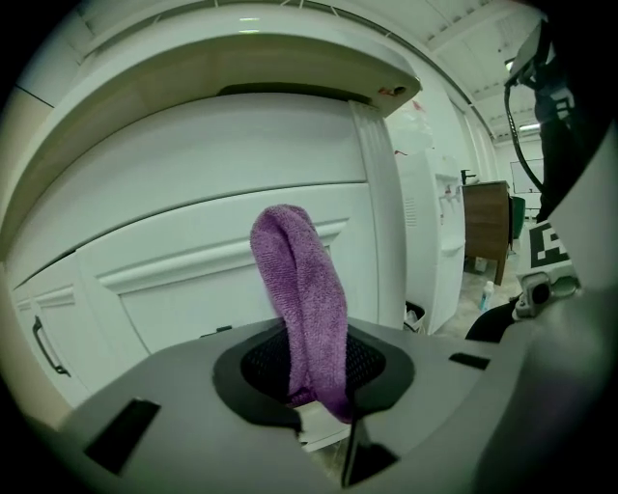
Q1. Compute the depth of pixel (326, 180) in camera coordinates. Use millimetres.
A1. ~113 millimetres

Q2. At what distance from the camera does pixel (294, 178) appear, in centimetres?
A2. ~10 centimetres

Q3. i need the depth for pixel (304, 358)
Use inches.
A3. ~3 inches

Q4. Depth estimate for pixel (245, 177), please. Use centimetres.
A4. ~9 centimetres

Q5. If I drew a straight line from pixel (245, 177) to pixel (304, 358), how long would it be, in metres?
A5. ~0.13 metres

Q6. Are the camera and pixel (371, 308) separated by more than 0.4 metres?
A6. nope

